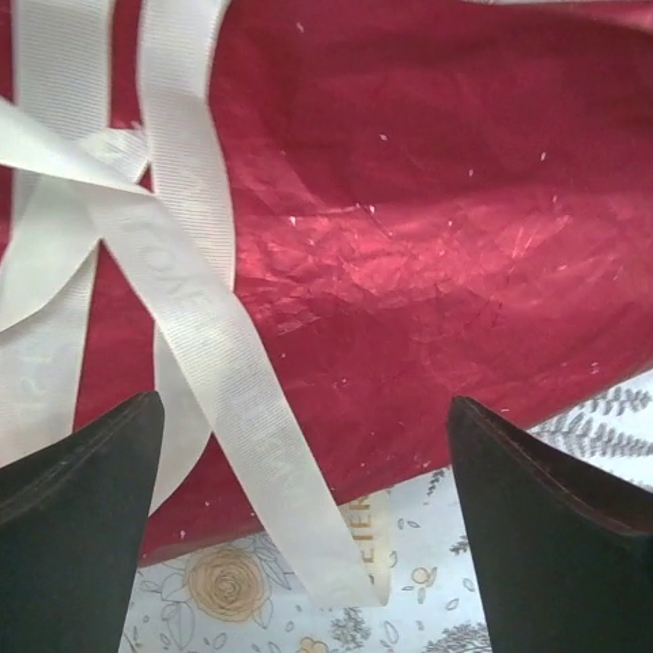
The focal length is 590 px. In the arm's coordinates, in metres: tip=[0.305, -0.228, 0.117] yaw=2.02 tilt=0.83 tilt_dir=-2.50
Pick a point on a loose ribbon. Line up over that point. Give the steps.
Loose ribbon: at (255, 410)
Spot straight below the gripper: (336, 382)
Offset right in the image ≈ -0.023 m
Offset up in the image ≈ -0.007 m
Image right, in the arm's axes = (cos(yaw), sin(yaw)) = (cos(2.02), sin(2.02)) = (-0.434, 0.901)
Image up, in the arm's axes = (-sin(yaw), cos(yaw)) = (-0.901, -0.434)
Move = offset right * image right + offset up * image up = -0.023 * (-0.434, 0.901) + (-0.007) * (-0.901, -0.434) = (0.016, -0.018) m
Target = tip + move = (0.305, -0.228) + (0.016, -0.018) = (0.321, -0.246) m
Distance to move = sqrt(0.016^2 + (-0.018)^2) = 0.024 m
Already lined up (within 0.02 m)? 0.024 >= 0.02, so no
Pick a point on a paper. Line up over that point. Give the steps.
Paper: at (499, 231)
Spot straight below the gripper: (336, 382)
Offset right in the image ≈ 0.051 m
Offset up in the image ≈ 0.048 m
Image right, in the arm's axes = (cos(yaw), sin(yaw)) = (cos(2.02), sin(2.02)) = (-0.434, 0.901)
Image up, in the arm's axes = (-sin(yaw), cos(yaw)) = (-0.901, -0.434)
Move = offset right * image right + offset up * image up = 0.051 * (-0.434, 0.901) + 0.048 * (-0.901, -0.434) = (-0.065, 0.025) m
Target = tip + move = (0.305, -0.228) + (-0.065, 0.025) = (0.240, -0.203) m
Distance to move = sqrt((-0.065)^2 + 0.025^2) = 0.070 m
Already lined up (within 0.02 m)? 0.070 >= 0.02, so no
